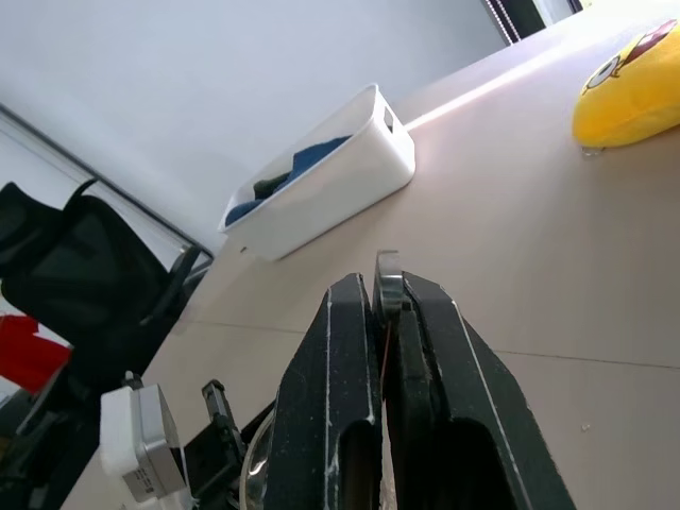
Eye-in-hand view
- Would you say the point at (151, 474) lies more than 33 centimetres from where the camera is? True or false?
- false
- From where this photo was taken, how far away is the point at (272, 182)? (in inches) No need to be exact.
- 22 inches
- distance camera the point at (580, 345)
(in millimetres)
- 242 millimetres
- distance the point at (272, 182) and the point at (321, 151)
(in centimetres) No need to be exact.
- 9 centimetres
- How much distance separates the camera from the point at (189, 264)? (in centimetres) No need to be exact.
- 107 centimetres
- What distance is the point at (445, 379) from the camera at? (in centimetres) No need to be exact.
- 6 centimetres
